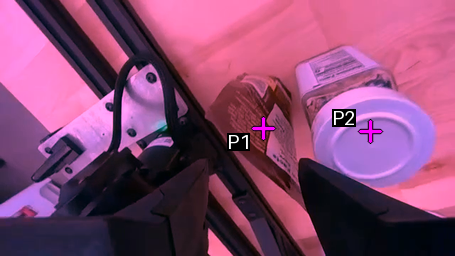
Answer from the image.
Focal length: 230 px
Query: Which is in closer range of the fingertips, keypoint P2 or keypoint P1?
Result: keypoint P1
